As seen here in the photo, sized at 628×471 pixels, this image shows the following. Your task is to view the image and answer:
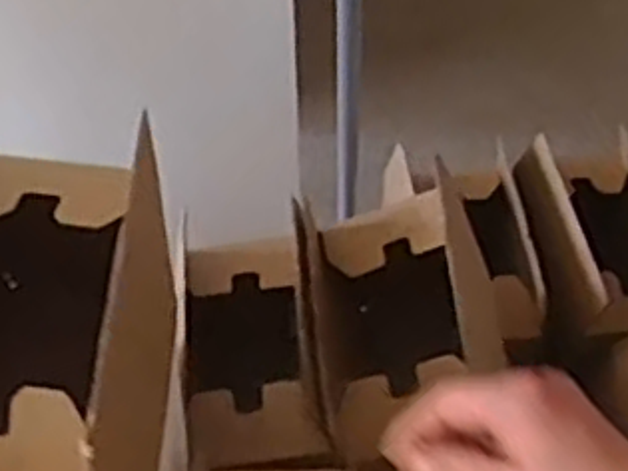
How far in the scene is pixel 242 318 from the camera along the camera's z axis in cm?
98.9

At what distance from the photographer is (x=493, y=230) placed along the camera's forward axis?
125.0 cm

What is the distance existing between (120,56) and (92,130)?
0.090 m

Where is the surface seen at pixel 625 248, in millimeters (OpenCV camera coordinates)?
(330, 15, 1209)

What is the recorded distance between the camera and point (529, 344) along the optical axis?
1.156m

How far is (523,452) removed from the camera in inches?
18.70

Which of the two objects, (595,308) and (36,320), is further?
(595,308)

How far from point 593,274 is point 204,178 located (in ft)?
1.374

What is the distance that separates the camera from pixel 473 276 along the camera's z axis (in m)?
1.117

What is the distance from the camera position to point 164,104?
101.0 cm

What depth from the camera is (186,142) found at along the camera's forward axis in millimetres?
1033

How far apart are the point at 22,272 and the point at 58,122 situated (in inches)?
9.01

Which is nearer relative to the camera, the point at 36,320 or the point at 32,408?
the point at 32,408

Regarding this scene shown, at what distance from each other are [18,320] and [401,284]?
344 millimetres

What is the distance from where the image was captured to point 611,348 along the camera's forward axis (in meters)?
1.168

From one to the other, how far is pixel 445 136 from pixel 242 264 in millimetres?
988

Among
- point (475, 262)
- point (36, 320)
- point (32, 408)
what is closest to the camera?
point (32, 408)

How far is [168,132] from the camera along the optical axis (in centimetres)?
102.7

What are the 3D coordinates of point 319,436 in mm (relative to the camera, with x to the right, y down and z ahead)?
(5, 158, 880)

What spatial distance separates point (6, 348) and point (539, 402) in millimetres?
489

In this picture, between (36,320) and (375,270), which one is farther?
(375,270)

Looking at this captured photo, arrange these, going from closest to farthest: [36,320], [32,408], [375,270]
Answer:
[32,408] < [36,320] < [375,270]

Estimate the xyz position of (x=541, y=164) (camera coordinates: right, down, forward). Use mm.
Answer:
(245, -75, 1234)
